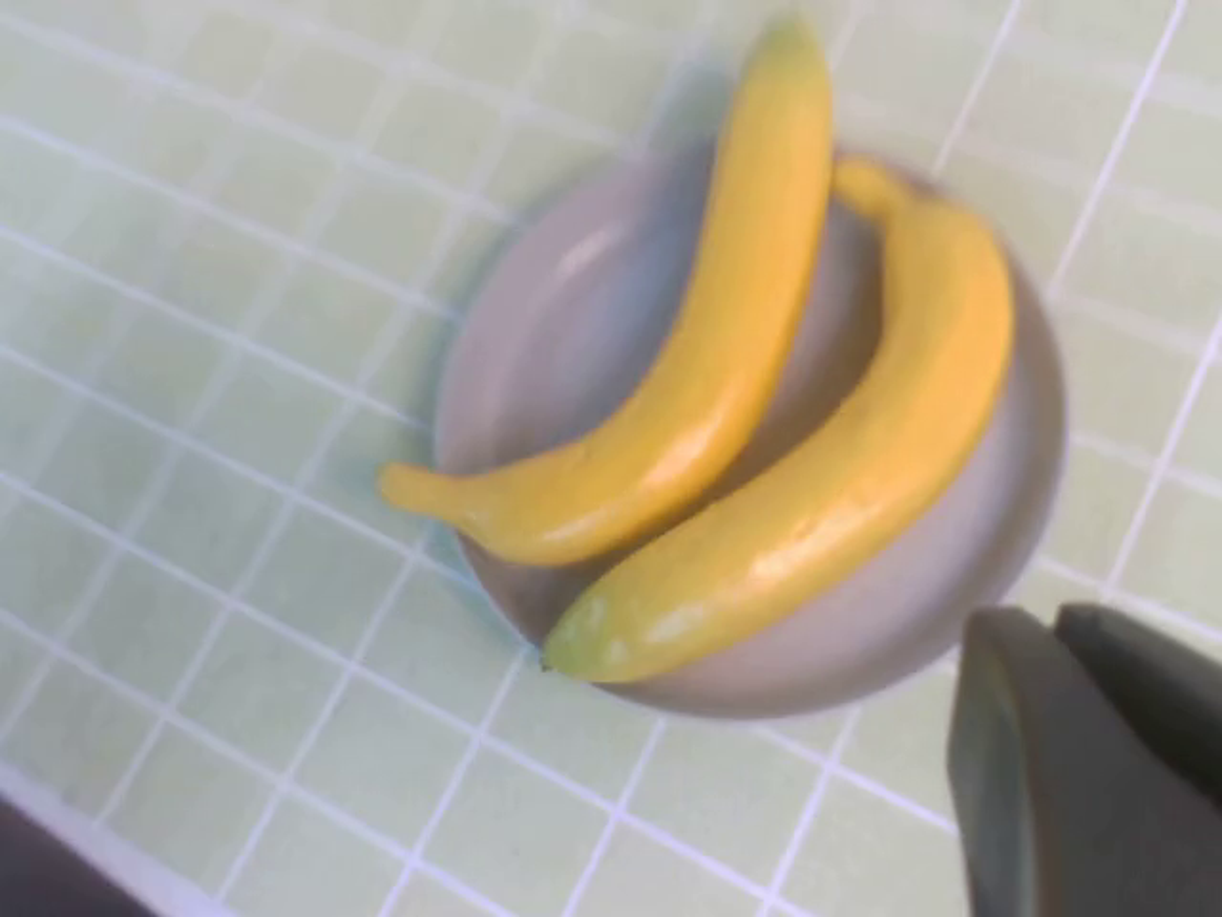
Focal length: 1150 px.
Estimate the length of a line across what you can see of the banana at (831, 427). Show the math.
True size ≈ 15.6 cm
Endpoints: (687, 662), (965, 210)
Size in the image = √((965 - 687)² + (662 - 210)²) = 531 px
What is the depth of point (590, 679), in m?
0.321
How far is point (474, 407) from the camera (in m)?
0.373
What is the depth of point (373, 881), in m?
0.342
